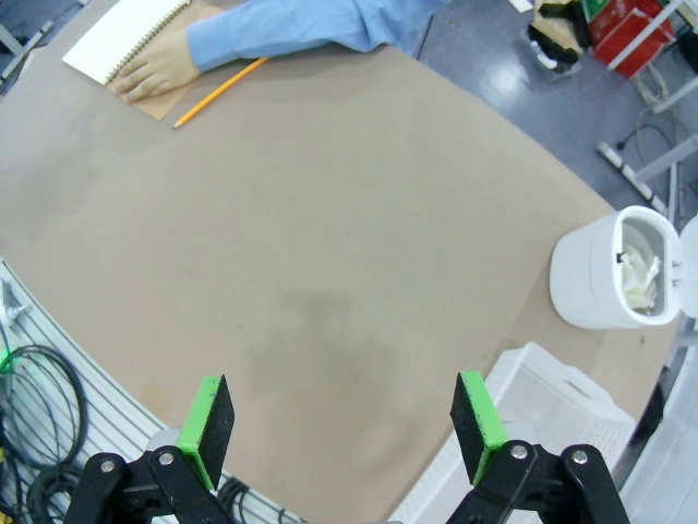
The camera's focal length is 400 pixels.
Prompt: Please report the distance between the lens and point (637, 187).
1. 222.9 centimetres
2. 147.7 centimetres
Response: 2.

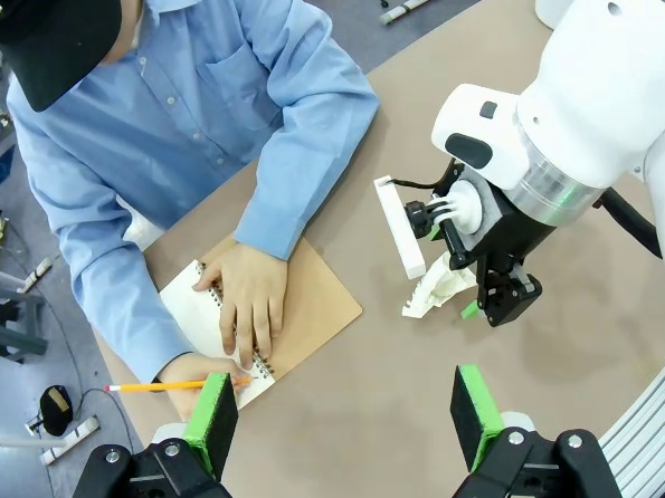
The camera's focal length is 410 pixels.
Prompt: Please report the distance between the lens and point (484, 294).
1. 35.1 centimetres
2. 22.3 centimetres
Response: 1.

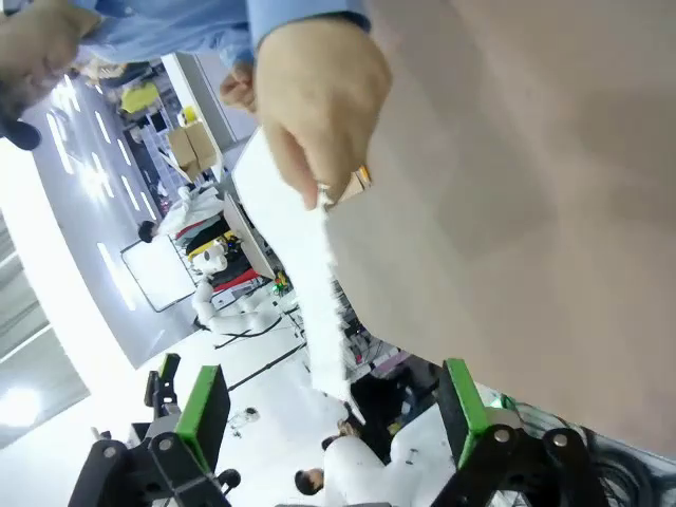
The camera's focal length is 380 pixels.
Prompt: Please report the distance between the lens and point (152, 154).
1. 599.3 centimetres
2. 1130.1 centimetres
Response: 1.

